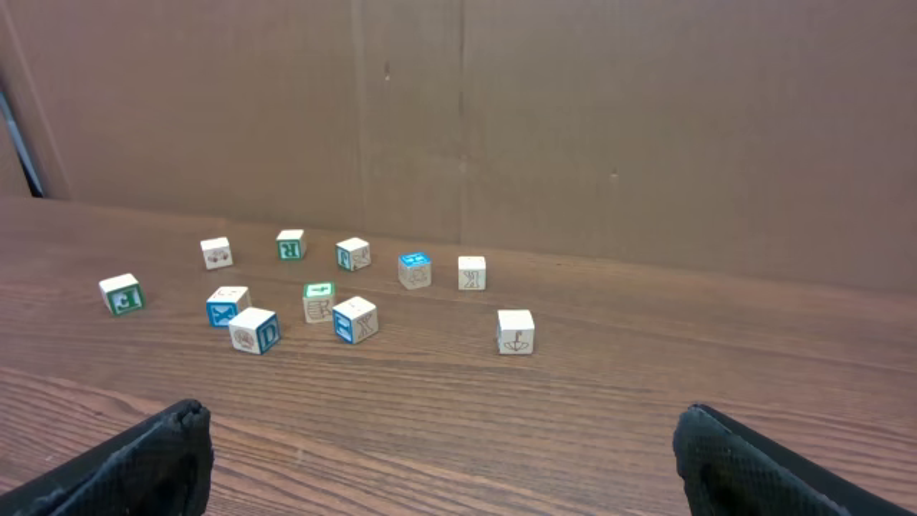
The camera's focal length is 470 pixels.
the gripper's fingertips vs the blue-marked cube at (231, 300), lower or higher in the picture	Lower.
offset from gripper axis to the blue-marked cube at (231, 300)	221mm left, 157mm down.
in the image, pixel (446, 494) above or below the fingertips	Below.
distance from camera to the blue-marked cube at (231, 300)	455mm.
